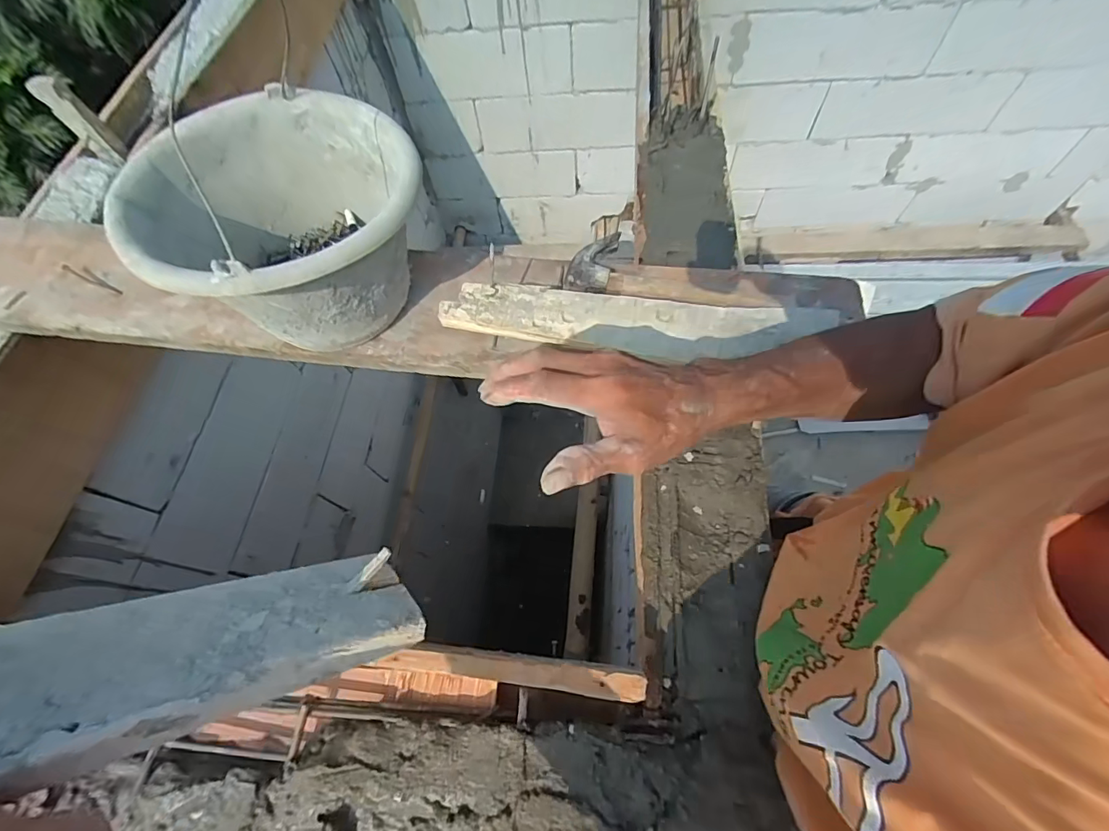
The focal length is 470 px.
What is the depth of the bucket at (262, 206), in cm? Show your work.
Opposite edges: (103, 202), (415, 202)
True span: about 31.6 cm
Span in pixels = 415 - 103 = 312 px
Depth = focal length * true span / span in pixels = 470 * 31.6 / 312 = 47.6 cm
